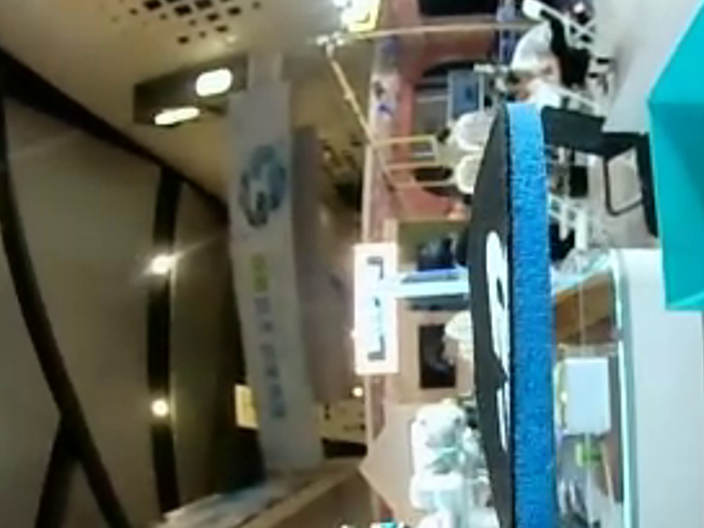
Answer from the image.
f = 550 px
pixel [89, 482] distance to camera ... 5.10 m
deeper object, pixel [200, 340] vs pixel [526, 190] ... pixel [200, 340]
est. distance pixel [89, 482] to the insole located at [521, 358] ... 6.20 m
